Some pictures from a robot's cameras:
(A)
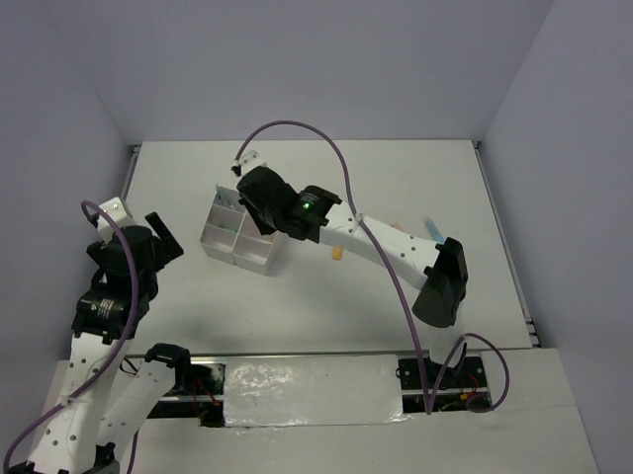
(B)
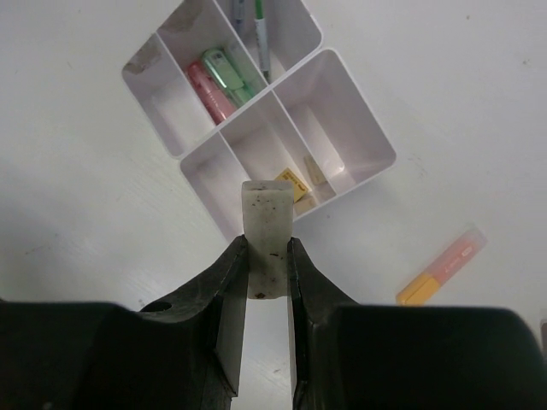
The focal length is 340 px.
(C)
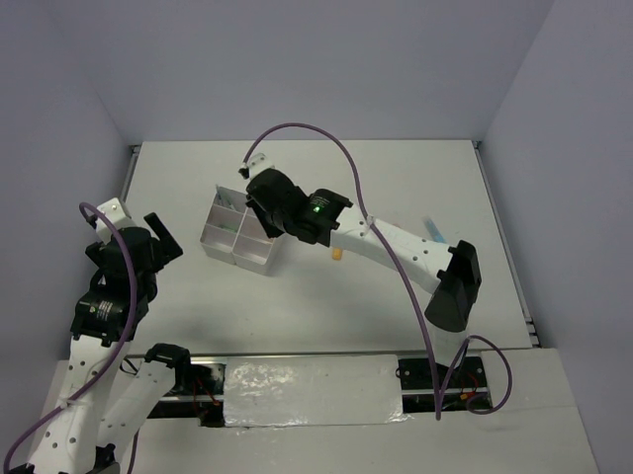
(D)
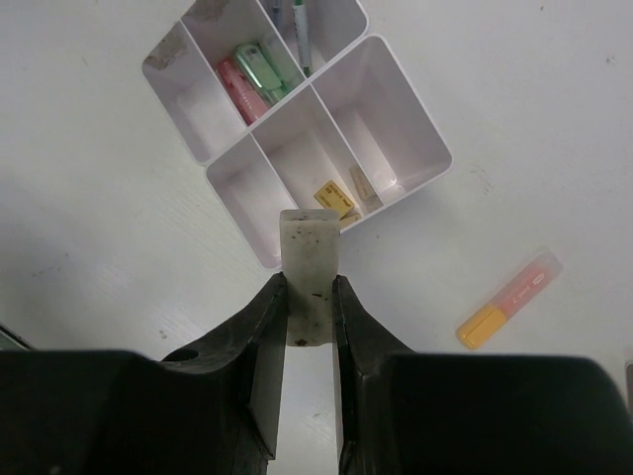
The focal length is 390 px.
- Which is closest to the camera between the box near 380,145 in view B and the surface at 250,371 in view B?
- the box near 380,145 in view B
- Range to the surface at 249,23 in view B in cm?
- 32.1 centimeters
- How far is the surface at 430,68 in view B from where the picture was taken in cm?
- 36.8 centimeters
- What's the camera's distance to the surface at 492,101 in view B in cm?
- 37.1 centimeters
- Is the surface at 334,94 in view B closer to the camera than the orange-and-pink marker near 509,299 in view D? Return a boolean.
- true
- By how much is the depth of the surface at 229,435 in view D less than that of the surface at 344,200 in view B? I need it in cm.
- 30.6 centimeters
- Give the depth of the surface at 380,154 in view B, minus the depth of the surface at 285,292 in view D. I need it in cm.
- 12.5 centimeters
